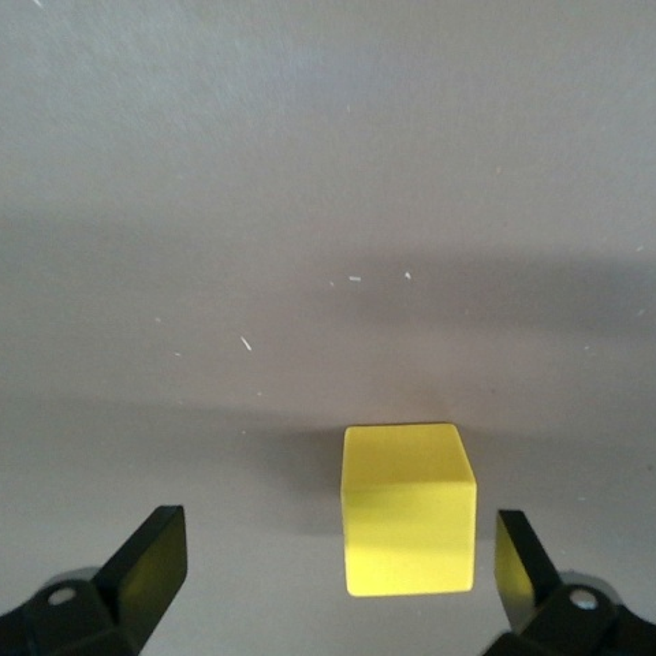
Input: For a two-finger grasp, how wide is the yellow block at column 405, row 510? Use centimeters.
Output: 4.9 centimeters
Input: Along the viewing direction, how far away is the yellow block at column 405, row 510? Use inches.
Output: 7.5 inches
